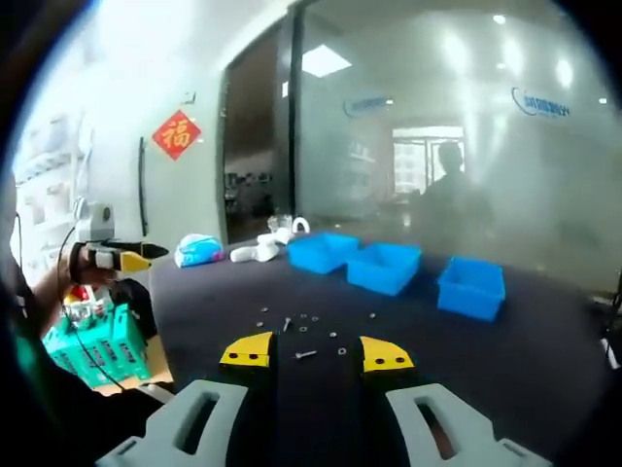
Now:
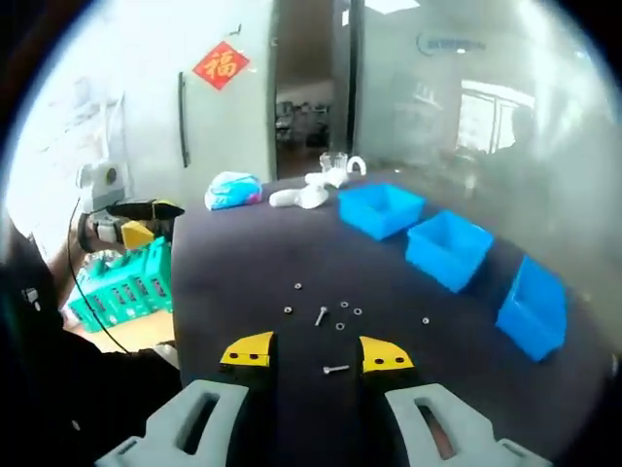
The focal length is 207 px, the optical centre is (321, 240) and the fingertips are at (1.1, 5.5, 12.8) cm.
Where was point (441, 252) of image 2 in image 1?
[377, 269]
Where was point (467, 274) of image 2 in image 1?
[403, 280]
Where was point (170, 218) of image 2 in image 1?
[155, 258]
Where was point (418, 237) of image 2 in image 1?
[355, 262]
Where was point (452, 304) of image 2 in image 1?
[393, 302]
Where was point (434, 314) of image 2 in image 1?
[379, 311]
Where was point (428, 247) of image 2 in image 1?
[364, 268]
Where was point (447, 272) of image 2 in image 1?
[383, 281]
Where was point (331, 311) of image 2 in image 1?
[293, 322]
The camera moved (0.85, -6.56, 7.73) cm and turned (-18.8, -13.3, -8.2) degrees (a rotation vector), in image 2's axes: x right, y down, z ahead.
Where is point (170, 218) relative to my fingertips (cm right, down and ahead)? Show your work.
Match in image 1: (155, 258)
Lens distortion: too large to triangulate
Depth ≈ 23.9 cm
Right of the camera ≈ -21.9 cm
Down from the camera ≈ -3.2 cm
From the fingertips = (right, down, depth) - fingertips = (-21.9, -3.2, 23.9) - (1.1, 5.5, 12.8) = (-23.0, -8.7, 11.1) cm
Between the fingers? no
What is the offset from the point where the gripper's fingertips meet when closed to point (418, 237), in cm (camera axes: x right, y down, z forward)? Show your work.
Match in image 1: (355, 262)
Lens distortion: small
Corrected for the turn = (355, 262) rotated by (18.8, 13.3, 8.2) degrees = (410, 201)
Disparity in y = 201 - 237 = -36 px
Pixels from centre = 201 - 240 = -39 px
Depth = (focal length · move down - pixels from centre · move ahead) / disparity = (207 · (-6.56) - (-39) · 7.73) / (-36) = (-1357.92 - (-301.47)) / (-36) = -1056.45 / (-36) = 29.3 cm
Right of the camera ≈ 14.8 cm
Down from the camera ≈ -0.4 cm
From the fingertips = (right, down, depth) - fingertips = (14.8, -0.4, 29.3) - (1.1, 5.5, 12.8) = (13.7, -5.9, 16.5) cm
Between the fingers? no
